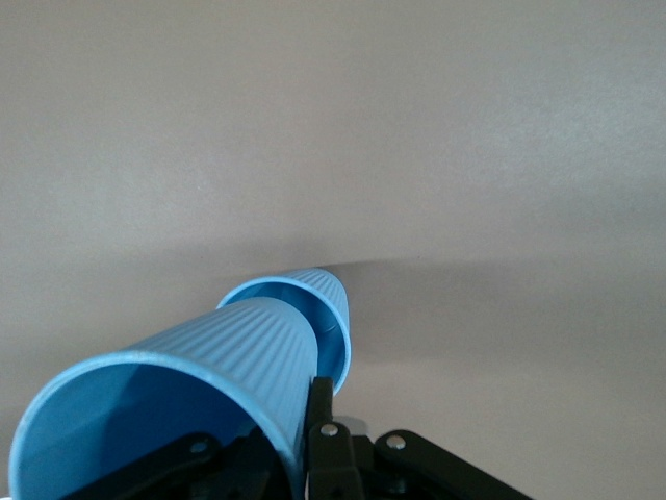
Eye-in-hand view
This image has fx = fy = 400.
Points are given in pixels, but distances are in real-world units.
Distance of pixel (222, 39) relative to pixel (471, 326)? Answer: My estimate is 29.5 cm.
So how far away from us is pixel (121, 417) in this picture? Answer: Close to 14.9 cm.
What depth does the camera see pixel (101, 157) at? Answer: Its depth is about 33.7 cm.
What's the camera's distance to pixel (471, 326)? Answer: The depth is 31.3 cm.
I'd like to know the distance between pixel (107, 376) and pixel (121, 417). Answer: I'd say 2.0 cm.
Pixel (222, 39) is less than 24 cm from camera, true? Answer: Nope
